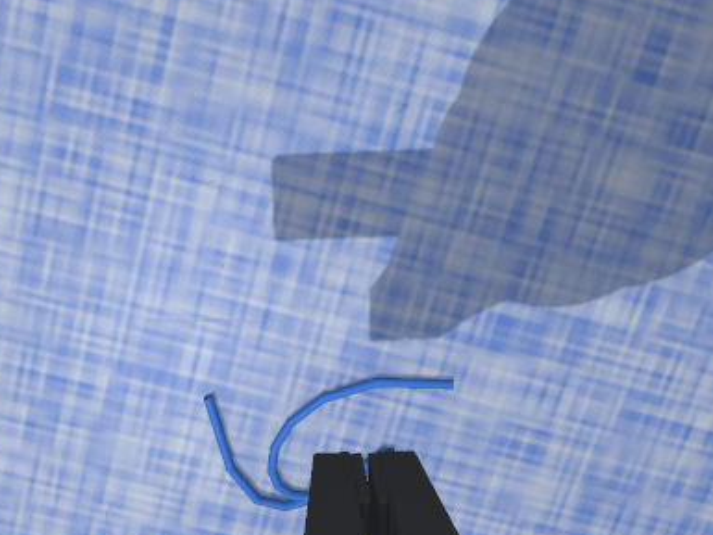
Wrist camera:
**Pixel (113,56) and pixel (562,134): distance (cm)? Just the number.**
13.0

**Is pixel (562,134) at less than 6.6 cm from the camera? Reply YES or NO.**
NO

**the camera and pixel (443,8) more than 7.3 cm apart? Reply YES or NO.**
YES

**Guess how far pixel (526,8) is from the lens. (in cm) Just the number.**
14.1

